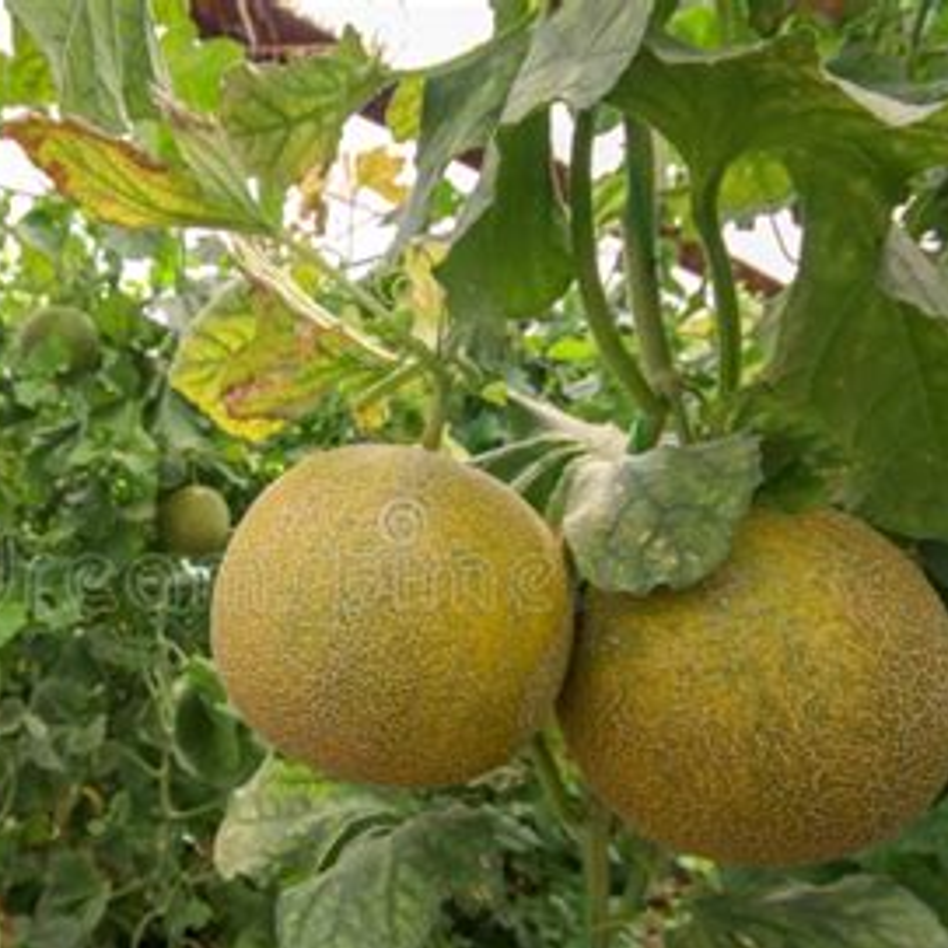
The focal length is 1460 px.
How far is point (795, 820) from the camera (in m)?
0.542
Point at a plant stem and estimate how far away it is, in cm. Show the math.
Position in the image: (648, 271)
Edges: (627, 117), (687, 439)
Apparent size = sqrt((687 - 627)^2 + (439 - 117)^2) = 328 px
Actual size ≈ 13.2 cm
Depth = focal length * actual size / apparent size = 1460 * 13.2 / 328 = 58.8 cm
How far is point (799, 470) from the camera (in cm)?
56.3
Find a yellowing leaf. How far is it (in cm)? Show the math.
Position in the image: (124, 180)
Edges: (5, 131), (264, 229)
Apparent size = sqrt((264 - 5)^2 + (229 - 131)^2) = 277 px
Actual size ≈ 10.9 cm
Depth = focal length * actual size / apparent size = 1460 * 10.9 / 277 = 57.5 cm
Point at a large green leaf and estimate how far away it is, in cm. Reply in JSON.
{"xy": [865, 288], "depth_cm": 53.1}
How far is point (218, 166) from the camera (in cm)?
57.1
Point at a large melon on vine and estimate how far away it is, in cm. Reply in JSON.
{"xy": [771, 697], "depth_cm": 53.1}
